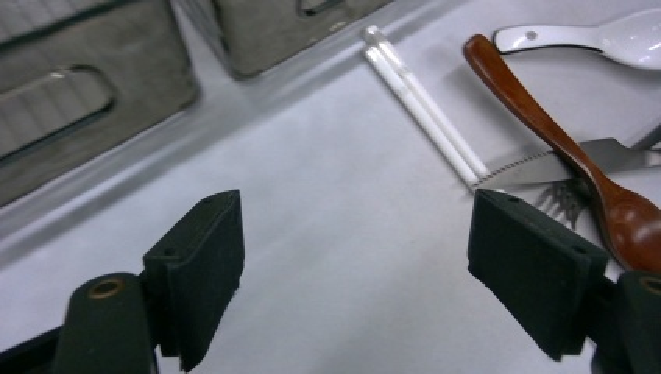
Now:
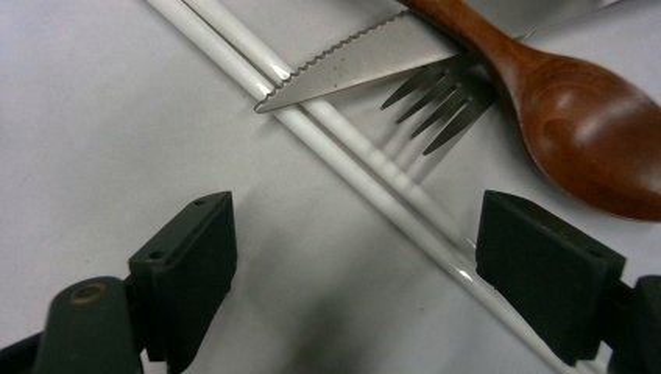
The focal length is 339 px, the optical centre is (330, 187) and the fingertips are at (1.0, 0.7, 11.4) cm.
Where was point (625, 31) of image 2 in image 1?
[654, 182]
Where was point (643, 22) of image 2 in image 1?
out of view
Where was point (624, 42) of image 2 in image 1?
[652, 187]
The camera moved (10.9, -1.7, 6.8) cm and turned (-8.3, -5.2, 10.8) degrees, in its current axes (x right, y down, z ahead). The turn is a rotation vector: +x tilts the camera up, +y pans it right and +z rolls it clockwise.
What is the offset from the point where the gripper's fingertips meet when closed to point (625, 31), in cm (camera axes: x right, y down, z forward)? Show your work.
Same point in image 1: (654, 182)
Lens distortion: small
With the camera's turn undone = (654, 182) rotated by (8.3, 5.2, -10.8) degrees = (716, 57)
Parallax in x = 716 − 625 = 91 px
Pixels from centre = 716 − 330 = 386 px
Depth = (focal length × move right − pixels from centre × move ahead) / parallax = (339 × 10.9 − 386 × 6.8) / 91 = (3695.1 − 2624.8) / 91 = 1070.3 / 91 = 11.8 cm
Right of the camera = (x − centre x) × depth / focal length = (625 − 330) × 11.8 / 339 = 10.3 cm
Down from the camera = (y − centre y) × depth / focal length = (31 − 187) × 11.8 / 339 = -5.4 cm
From the fingertips = (right, down, depth) − fingertips = (10.3, -5.4, 11.8) − (1.0, 0.7, 11.4) = (9.3, -6.1, 0.4) cm
Between the fingers? no
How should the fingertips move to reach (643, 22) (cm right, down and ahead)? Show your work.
Same point in image 1: out of view, so can't triangulate
Depth ≈ 12.0 cm
Right of the camera = (x − centre x) × depth / focal length = (643 − 330) × 12.0 / 339 = 11.1 cm
Down from the camera = (y − centre y) × depth / focal length = (22 − 187) × 12.0 / 339 = -5.8 cm
From the fingertips = (right, down, depth) − fingertips = (11.1, -5.8, 12.0) − (1.0, 0.7, 11.4) = (10.1, -6.5, 0.6) cm
Between the fingers? no
